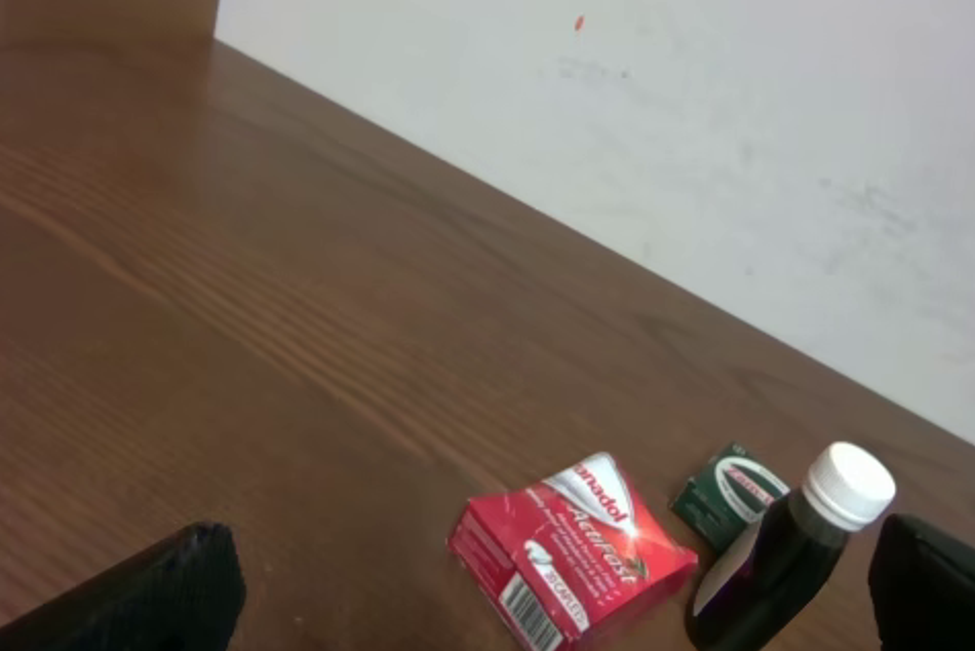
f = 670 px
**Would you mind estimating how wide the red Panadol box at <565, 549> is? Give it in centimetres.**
8.1 cm.

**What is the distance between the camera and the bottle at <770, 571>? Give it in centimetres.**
27.4 cm.

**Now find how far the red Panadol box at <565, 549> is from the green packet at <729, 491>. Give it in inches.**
5.1 in.

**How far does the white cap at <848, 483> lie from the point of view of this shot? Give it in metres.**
0.257 m.

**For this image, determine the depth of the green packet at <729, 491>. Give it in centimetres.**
36.0 cm.

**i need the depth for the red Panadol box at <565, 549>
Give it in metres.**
0.271 m.

